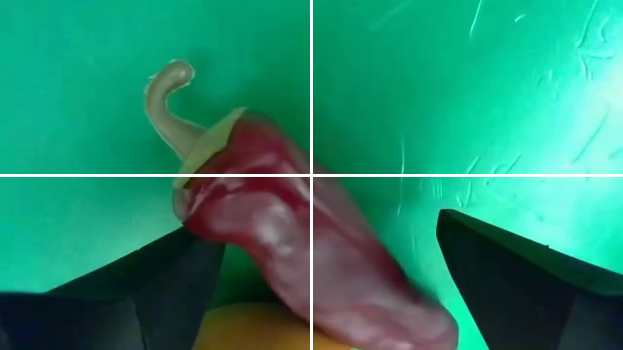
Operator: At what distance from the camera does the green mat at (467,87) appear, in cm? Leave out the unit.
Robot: 10.1
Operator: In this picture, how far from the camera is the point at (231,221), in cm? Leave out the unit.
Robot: 7.2
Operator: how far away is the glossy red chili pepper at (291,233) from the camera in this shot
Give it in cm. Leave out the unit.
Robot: 7.7
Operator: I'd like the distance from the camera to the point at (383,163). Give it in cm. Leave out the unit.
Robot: 10.8
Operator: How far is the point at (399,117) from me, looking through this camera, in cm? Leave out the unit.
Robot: 10.2
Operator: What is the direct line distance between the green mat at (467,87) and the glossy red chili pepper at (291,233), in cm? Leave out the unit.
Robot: 7.3
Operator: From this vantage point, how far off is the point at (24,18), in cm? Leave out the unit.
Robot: 7.7
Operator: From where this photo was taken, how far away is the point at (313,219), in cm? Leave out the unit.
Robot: 7.9
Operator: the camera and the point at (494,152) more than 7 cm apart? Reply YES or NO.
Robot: YES
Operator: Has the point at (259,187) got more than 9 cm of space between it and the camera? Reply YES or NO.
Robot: NO
